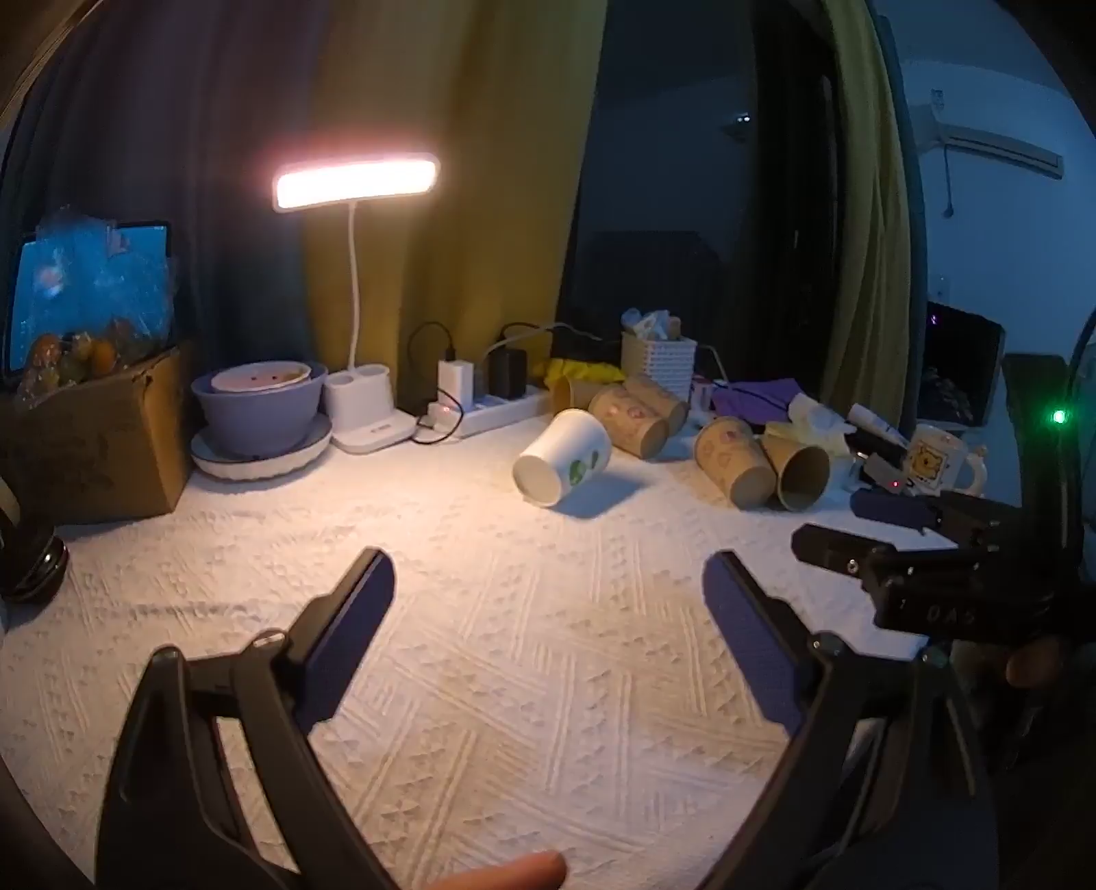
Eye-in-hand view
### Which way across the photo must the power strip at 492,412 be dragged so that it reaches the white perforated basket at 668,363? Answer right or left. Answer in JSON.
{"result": "right"}

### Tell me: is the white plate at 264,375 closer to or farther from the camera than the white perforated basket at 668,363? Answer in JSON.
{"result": "closer"}

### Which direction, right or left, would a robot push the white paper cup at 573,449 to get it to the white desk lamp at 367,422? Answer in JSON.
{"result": "left"}

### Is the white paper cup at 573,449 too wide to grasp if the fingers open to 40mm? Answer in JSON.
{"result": true}

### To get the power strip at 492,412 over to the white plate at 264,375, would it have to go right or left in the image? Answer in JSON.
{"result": "left"}

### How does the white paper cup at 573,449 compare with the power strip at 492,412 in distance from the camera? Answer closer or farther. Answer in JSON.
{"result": "closer"}

